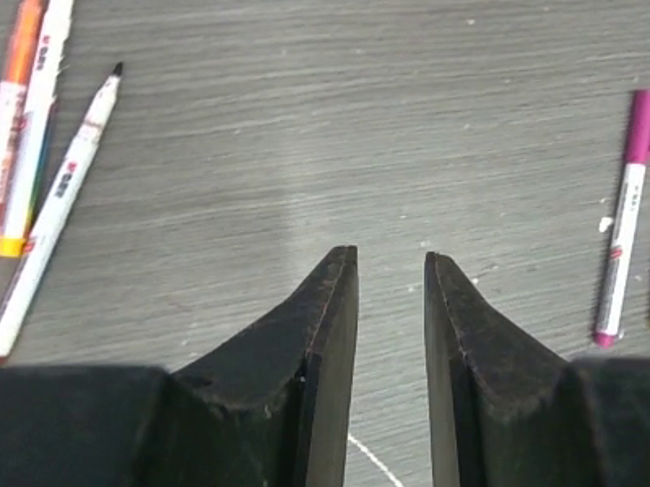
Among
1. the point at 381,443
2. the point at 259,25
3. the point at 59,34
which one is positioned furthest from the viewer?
the point at 381,443

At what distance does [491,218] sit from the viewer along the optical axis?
0.319m

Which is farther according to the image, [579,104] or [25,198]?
[579,104]

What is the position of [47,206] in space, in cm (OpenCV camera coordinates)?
(-11.2, -1.5, 27.1)

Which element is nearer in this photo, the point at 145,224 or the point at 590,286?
the point at 145,224

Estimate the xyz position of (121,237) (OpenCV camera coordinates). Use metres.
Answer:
(-0.087, -0.003, 0.285)

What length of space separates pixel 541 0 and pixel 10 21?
249 millimetres

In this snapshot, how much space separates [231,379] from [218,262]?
21.9 cm

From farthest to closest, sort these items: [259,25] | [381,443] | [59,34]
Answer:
[381,443] > [259,25] > [59,34]

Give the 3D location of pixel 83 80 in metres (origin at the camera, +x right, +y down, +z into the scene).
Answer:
(-0.101, -0.069, 0.276)

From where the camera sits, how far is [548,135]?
1.054 ft

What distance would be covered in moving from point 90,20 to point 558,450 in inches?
11.09

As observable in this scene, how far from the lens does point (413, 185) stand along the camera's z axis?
30.9 cm

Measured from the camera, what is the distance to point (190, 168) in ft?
0.943

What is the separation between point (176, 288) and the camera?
11.46 inches

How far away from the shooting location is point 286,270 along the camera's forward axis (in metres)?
0.300

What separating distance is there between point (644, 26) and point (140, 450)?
1.213 ft

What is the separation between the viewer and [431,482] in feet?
1.063

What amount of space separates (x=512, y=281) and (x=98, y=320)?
197 mm

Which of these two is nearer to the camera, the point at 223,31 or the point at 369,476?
the point at 223,31

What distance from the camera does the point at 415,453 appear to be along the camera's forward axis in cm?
32.1

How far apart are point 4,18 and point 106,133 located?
6.0cm

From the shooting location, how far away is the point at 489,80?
0.312 meters
